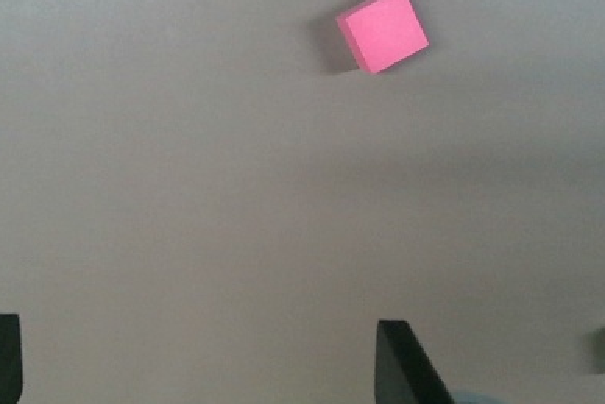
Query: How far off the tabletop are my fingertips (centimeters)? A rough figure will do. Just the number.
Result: 48
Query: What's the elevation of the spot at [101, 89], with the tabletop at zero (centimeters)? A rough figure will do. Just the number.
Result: 0
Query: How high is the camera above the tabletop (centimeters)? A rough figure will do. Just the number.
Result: 62
